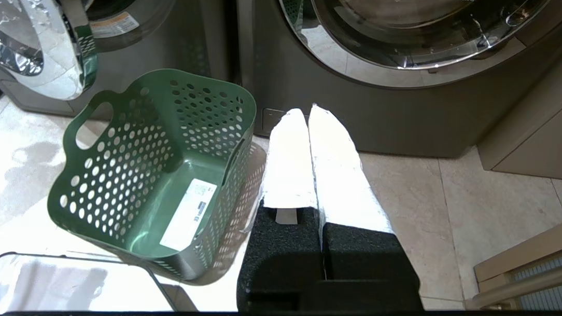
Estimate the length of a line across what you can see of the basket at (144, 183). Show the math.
Physical size ≈ 44.3 cm
Opposite edges: (118, 251), (188, 73)
Size in the image = sqrt((188 - 118)^2 + (251 - 73)^2) = 191 px
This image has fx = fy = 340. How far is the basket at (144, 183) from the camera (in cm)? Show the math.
Depth = focal length * physical size / size in the image = 340 * 44.3 / 191 = 78.9 cm
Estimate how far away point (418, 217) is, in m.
0.908
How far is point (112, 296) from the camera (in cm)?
53.6
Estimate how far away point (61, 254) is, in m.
0.830
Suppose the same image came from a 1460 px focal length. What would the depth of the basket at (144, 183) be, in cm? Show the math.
Depth = focal length * physical size / size in the image = 1460 * 44.3 / 191 = 338.6 cm
